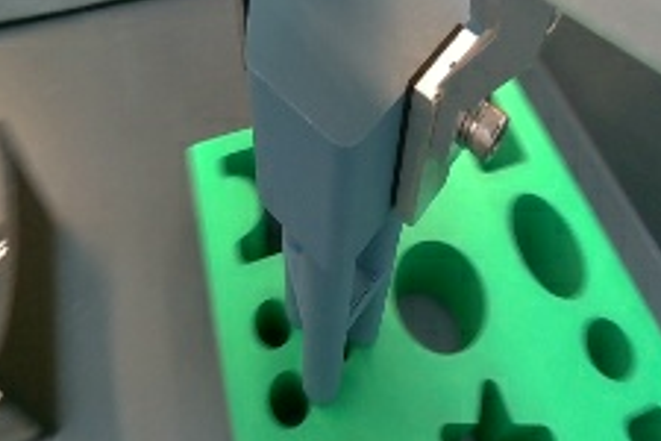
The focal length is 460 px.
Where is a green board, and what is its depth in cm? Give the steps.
Location: (550, 366)
Endpoints: (227, 386), (650, 316)
Size in pixels = √((650 − 227)² + (386 − 316)²) = 429 px
Real size ≈ 23.1 cm
Distance from the camera = focal length × real size / size in pixels = 460 × 23.1 / 429 = 24.8 cm
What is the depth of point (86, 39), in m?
0.404
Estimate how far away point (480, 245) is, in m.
0.268
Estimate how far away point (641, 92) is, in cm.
38.4
